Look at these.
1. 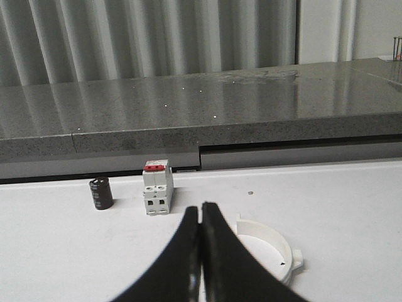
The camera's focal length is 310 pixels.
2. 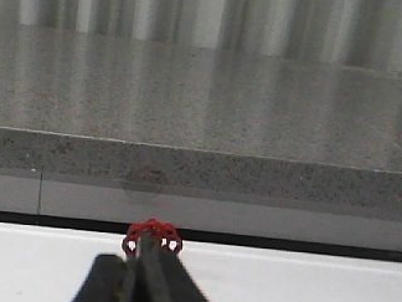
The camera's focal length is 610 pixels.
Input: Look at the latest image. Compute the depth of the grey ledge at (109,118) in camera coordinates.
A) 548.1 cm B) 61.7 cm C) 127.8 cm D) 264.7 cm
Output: B
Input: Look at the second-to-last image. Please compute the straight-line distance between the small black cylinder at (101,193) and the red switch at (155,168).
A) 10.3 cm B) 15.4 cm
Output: A
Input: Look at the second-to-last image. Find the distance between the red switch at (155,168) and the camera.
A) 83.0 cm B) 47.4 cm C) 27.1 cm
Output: B
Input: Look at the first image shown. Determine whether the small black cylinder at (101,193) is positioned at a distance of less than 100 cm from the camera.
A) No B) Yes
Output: B
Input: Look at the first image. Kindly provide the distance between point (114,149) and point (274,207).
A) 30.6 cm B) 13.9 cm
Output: A
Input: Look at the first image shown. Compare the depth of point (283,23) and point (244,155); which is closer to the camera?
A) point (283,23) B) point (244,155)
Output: B
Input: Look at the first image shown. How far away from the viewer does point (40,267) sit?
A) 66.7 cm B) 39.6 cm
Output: B
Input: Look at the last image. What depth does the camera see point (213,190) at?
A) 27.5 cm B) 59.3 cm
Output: B
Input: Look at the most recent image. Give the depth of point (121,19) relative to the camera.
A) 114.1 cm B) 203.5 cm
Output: A
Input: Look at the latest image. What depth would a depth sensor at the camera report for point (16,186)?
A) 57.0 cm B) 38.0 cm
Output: A
